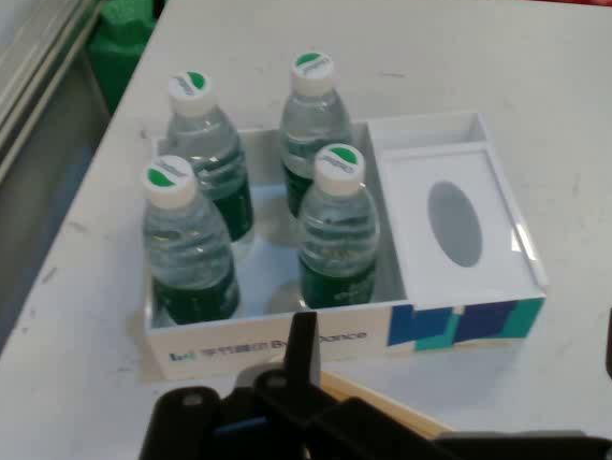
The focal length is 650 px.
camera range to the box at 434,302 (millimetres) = 482
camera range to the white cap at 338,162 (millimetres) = 412
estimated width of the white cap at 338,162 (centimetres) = 3.1
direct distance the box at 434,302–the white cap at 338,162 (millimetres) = 140
